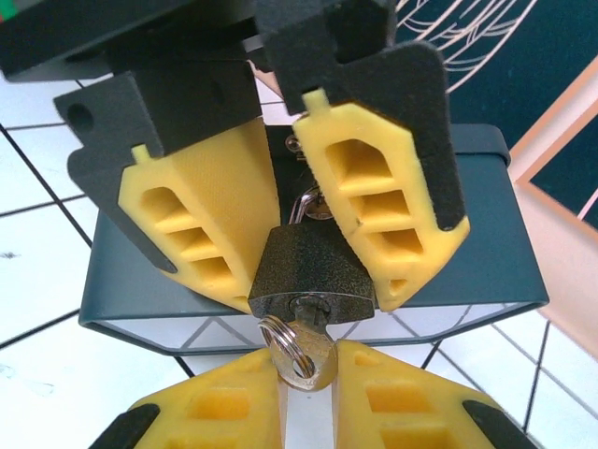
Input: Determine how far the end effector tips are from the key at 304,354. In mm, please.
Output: About 11 mm.
